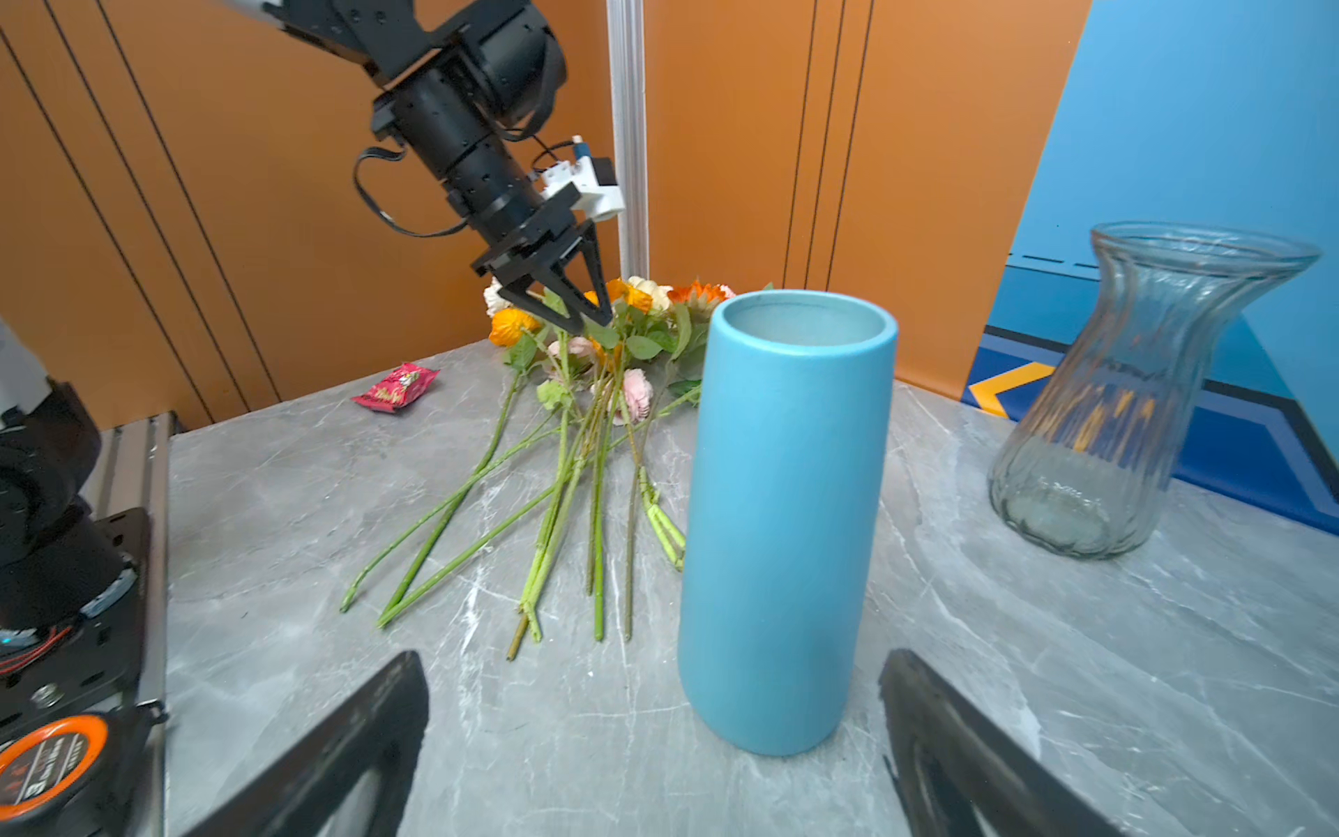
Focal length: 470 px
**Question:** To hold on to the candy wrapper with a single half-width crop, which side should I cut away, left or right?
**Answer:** right

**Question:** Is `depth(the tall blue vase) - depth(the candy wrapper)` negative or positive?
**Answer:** negative

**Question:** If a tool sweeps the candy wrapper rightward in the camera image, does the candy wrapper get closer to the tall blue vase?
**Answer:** yes

